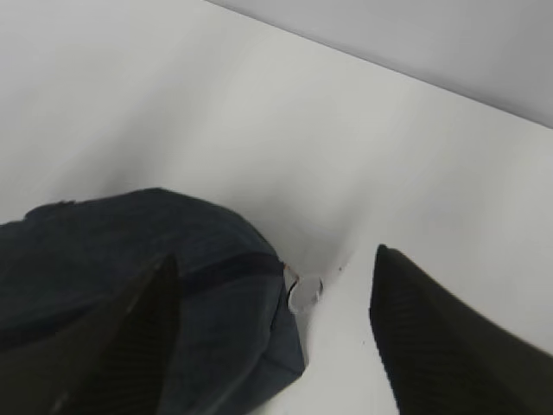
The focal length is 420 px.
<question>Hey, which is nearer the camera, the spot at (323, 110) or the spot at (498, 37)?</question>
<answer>spot at (498, 37)</answer>
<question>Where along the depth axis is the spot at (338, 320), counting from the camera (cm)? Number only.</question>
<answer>32.1</answer>
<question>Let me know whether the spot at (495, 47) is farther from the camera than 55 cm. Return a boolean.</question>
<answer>False</answer>
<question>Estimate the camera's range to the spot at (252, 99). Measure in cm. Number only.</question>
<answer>40.2</answer>
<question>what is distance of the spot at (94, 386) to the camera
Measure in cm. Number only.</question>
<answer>6.6</answer>
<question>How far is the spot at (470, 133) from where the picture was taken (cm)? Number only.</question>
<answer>35.3</answer>
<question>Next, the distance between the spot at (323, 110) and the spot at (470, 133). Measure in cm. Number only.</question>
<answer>12.5</answer>
